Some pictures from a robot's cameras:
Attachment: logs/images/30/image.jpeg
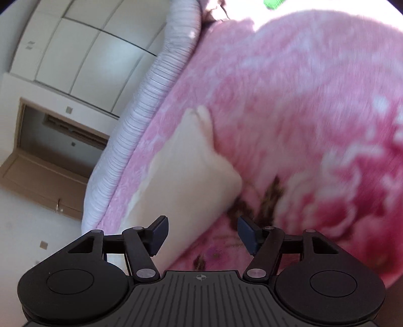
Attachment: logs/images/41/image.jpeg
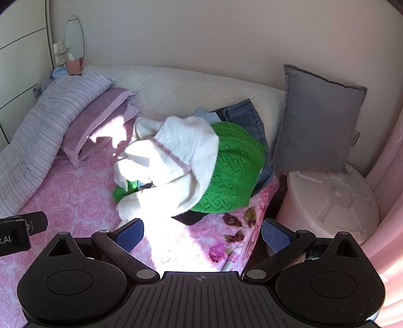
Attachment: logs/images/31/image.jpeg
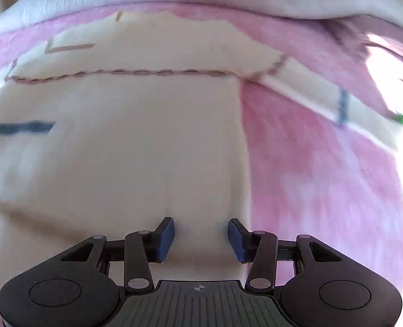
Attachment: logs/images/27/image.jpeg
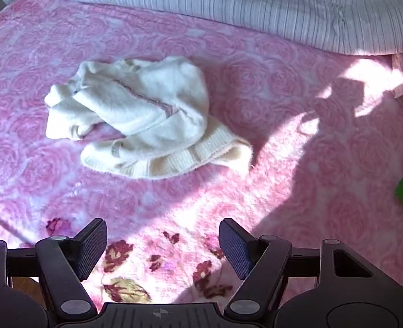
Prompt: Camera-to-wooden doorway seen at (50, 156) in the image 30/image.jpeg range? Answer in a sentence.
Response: The distance from the camera to the wooden doorway seen at (50, 156) in the image 30/image.jpeg is 284.3cm.

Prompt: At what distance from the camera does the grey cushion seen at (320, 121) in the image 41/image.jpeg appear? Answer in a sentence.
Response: The camera sees the grey cushion seen at (320, 121) in the image 41/image.jpeg at a depth of 58.7cm.

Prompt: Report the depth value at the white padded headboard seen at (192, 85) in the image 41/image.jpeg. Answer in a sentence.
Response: From where the picture was taken, the white padded headboard seen at (192, 85) in the image 41/image.jpeg is about 79.1cm away.

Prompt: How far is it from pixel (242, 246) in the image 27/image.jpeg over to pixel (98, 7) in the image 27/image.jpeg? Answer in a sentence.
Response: The direct distance between pixel (242, 246) in the image 27/image.jpeg and pixel (98, 7) in the image 27/image.jpeg works out to 107.2cm.

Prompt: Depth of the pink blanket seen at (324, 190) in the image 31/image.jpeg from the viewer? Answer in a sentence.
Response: The distance between the lens and the pink blanket seen at (324, 190) in the image 31/image.jpeg is 20.6cm.

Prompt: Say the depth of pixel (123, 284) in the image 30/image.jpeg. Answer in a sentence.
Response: From the look of it, pixel (123, 284) in the image 30/image.jpeg is 4.9cm from the camera.

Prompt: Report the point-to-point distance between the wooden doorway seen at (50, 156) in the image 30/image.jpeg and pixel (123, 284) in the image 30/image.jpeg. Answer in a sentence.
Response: Measured in 3D, the distance from the wooden doorway seen at (50, 156) in the image 30/image.jpeg to pixel (123, 284) in the image 30/image.jpeg is 411.7cm.

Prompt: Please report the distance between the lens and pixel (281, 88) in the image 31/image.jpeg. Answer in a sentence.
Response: Relative to the camera, pixel (281, 88) in the image 31/image.jpeg sits at a depth of 30.5cm.

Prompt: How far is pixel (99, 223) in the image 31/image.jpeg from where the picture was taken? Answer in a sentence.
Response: Pixel (99, 223) in the image 31/image.jpeg has a depth from the camera of 14.7cm.

